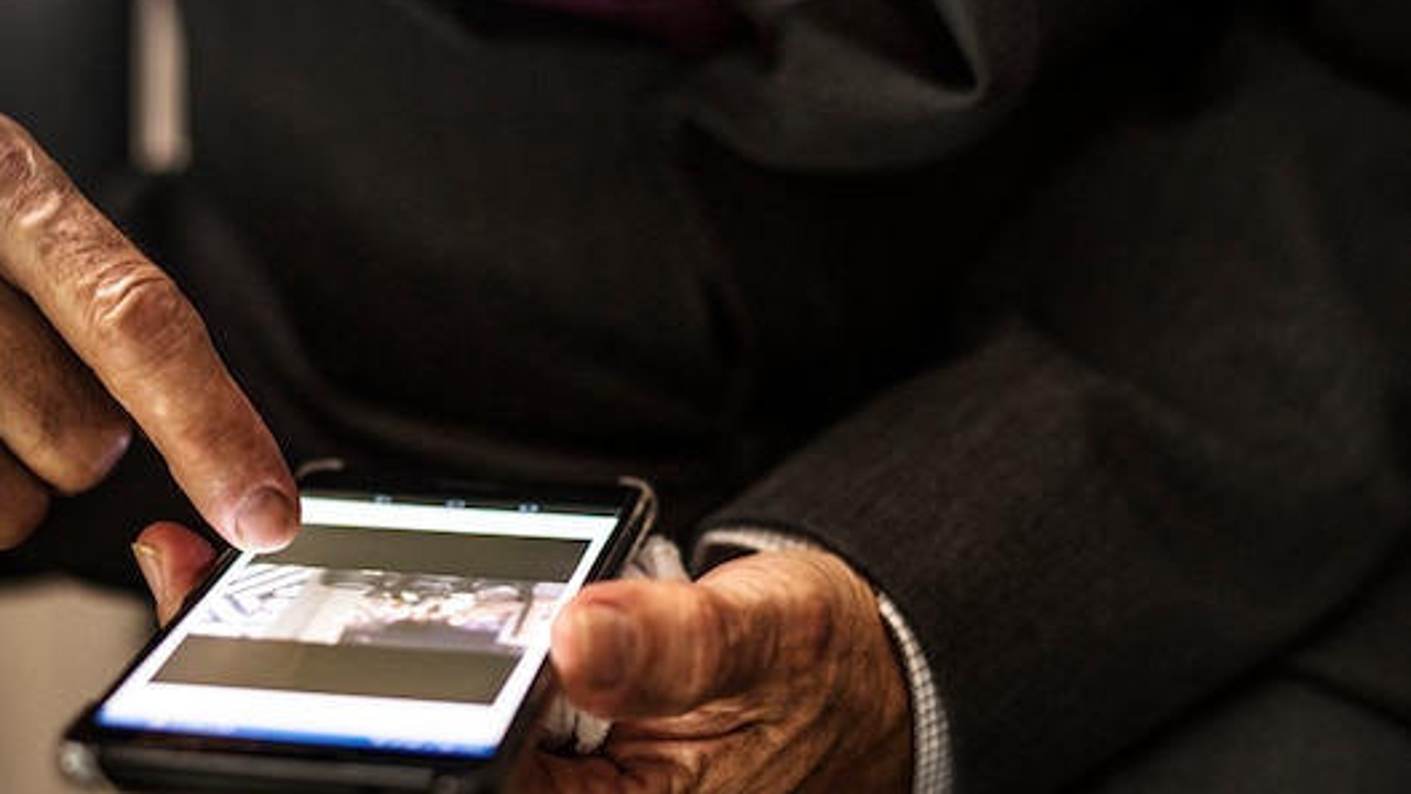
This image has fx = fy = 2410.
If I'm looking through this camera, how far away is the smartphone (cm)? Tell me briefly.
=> Relative to the camera, the smartphone sits at a depth of 48cm.
